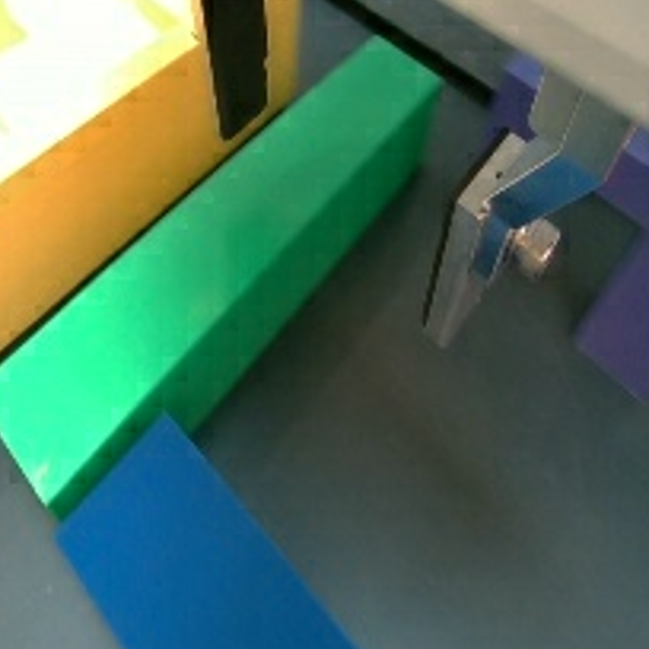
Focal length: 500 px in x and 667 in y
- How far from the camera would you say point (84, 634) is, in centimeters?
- Point (84, 634) sits about 14.6 cm away.
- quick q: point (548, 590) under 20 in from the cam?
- yes
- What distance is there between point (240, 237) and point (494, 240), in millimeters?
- Somewhere around 87 mm.
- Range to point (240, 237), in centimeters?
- That's 17.0 cm.
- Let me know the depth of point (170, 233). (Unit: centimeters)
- It's about 16.8 cm away.
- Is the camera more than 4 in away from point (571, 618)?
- yes
